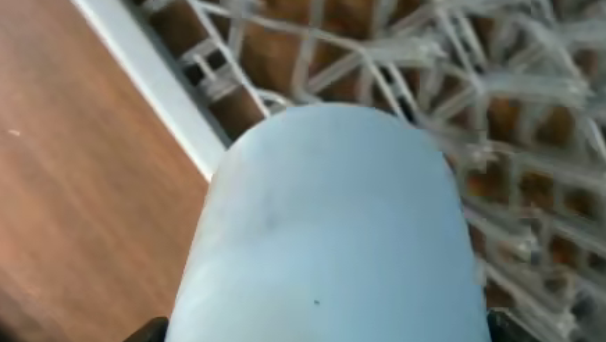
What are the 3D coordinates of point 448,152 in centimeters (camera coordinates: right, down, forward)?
(8.8, -1.1, 26.8)

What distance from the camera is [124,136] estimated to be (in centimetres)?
25.9

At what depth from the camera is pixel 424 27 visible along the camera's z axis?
0.824 ft

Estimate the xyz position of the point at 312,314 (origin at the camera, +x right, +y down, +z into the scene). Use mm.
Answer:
(1, 22, 68)

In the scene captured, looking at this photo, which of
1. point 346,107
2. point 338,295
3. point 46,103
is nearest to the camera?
point 338,295

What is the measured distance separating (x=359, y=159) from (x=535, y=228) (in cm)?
26.0

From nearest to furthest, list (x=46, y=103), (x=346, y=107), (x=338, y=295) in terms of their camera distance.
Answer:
1. (x=338, y=295)
2. (x=346, y=107)
3. (x=46, y=103)

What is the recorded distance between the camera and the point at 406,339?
67 millimetres

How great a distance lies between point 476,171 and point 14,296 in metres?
0.29

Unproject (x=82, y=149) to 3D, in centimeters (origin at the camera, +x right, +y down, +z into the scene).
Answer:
(-12.2, -1.2, 25.8)

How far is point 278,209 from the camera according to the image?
0.274ft

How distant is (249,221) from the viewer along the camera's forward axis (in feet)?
0.28

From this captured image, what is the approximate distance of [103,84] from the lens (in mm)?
252

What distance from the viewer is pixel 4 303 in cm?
27.1

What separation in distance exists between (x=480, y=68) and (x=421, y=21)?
47mm

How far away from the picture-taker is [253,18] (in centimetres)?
24.0

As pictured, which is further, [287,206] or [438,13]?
[438,13]

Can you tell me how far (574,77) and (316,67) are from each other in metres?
0.17

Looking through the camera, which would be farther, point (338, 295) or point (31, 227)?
point (31, 227)

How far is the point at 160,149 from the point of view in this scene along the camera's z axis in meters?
0.26

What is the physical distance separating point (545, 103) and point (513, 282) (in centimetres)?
12.5

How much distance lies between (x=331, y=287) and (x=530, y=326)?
30.7 centimetres

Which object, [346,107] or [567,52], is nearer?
[346,107]
